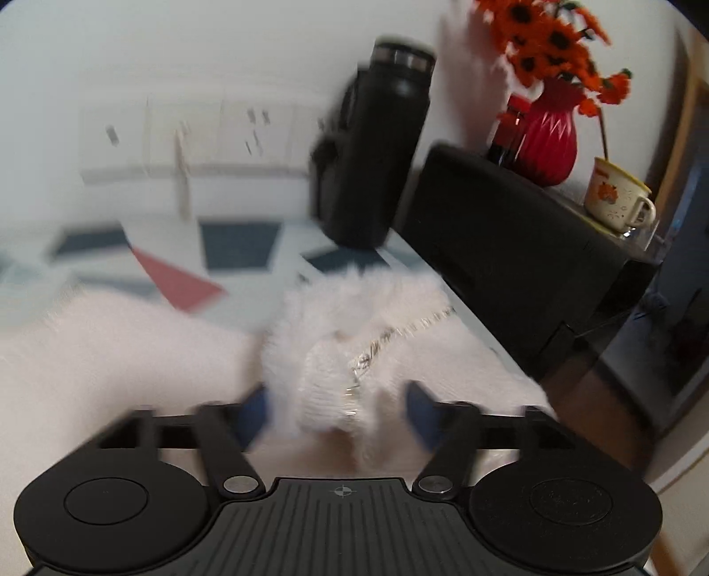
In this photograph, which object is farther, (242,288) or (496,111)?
(496,111)

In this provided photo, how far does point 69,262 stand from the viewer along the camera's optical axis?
9.85 inches

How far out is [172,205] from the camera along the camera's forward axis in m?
0.35

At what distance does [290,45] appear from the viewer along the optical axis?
0.945ft

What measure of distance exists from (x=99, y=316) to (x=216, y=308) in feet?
0.31

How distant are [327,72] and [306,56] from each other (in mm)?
33

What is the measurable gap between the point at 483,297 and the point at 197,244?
1.031 feet

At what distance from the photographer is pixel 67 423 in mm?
132

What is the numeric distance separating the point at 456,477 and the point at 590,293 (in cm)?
26.8

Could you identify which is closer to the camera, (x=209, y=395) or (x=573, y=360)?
(x=209, y=395)

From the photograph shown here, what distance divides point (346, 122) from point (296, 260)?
0.545 feet

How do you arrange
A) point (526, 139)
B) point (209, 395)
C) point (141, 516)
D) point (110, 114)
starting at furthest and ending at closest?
1. point (526, 139)
2. point (110, 114)
3. point (209, 395)
4. point (141, 516)

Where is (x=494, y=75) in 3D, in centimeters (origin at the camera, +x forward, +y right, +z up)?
(38.6, 24.7, 36.8)

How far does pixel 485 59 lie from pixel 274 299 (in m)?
0.47

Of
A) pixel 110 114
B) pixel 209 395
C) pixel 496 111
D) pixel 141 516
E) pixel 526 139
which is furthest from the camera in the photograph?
pixel 496 111

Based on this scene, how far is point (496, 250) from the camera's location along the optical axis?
1.066 feet

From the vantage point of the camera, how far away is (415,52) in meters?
0.26

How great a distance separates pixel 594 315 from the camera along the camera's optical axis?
0.24 m

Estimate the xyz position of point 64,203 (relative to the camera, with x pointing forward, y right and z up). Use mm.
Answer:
(284, -332, 127)

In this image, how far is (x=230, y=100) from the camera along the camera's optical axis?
30.5 centimetres

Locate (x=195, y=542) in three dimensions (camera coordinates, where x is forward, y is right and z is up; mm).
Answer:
(40, -23, -38)

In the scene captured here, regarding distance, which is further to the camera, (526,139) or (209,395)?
(526,139)

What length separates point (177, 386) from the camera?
0.18 meters
